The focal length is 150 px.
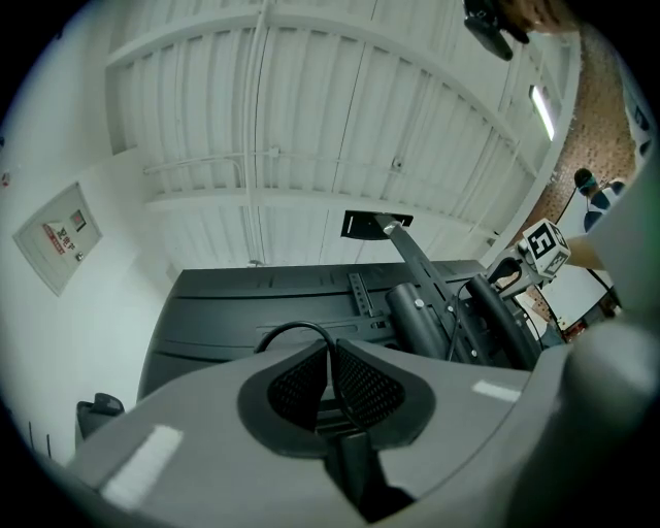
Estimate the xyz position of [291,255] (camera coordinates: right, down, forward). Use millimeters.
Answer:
(-505, -117, 1976)

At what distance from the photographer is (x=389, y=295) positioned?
221 millimetres

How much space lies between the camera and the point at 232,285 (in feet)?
1.138

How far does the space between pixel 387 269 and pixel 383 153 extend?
136.9 centimetres

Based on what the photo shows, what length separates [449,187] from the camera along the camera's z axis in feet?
5.140

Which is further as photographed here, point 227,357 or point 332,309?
point 332,309

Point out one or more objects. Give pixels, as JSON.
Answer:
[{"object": "cable", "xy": [298, 324]}]

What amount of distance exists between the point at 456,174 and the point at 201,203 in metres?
2.790

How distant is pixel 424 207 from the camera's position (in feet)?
5.733

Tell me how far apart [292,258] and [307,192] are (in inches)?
35.99

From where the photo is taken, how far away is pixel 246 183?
103.0cm

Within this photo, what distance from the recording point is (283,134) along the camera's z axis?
1.028 m

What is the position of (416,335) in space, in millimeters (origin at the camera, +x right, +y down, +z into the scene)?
(107, 89, 169)

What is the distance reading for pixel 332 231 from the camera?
5.964 feet

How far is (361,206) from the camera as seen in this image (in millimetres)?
1473

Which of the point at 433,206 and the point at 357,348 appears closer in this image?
the point at 357,348

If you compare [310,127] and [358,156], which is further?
[358,156]

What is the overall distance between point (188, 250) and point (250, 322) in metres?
2.134
